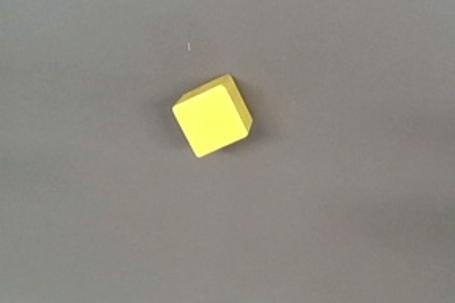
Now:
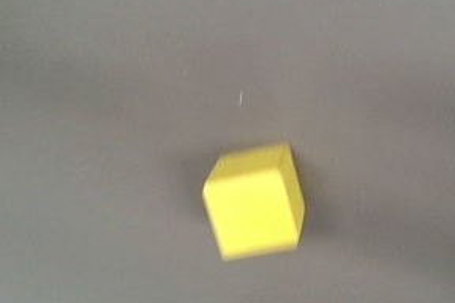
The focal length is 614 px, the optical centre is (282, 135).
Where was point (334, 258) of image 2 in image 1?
[282, 155]
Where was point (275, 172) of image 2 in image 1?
[221, 86]
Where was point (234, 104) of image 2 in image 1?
[185, 53]
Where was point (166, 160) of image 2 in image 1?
[145, 106]
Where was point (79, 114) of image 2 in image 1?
[75, 85]
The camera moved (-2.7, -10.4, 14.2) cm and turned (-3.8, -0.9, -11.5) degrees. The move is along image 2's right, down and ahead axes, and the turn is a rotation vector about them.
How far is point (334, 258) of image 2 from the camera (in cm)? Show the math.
In image 1: (282, 155)
Lens distortion: small
Without the rotation = (282, 155) rotated by (3.8, 0.9, 11.5) degrees = (292, 115)
Parallax in y = 115 - 258 = -143 px
Pixels from centre = 115 - 135 = -20 px
Depth = (focal length · move down - pixels from centre · move ahead) / parallax = (614 · (-10.4) - (-20) · 14.2) / (-143) = (-6385.6 - (-284)) / (-143) = -6101.6 / (-143) = 42.7 cm
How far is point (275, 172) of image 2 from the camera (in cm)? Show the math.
In image 1: (221, 86)
Lens distortion: small
Without the rotation = (221, 86) rotated by (3.8, 0.9, 11.5) degrees = (245, 35)
Parallax in y = 35 - 172 = -137 px
Pixels from centre = 35 - 135 = -100 px
Depth = (focal length · move down - pixels from centre · move ahead) / parallax = (614 · (-10.4) - (-100) · 14.2) / (-137) = (-6385.6 - (-1420)) / (-137) = -4965.6 / (-137) = 36.2 cm
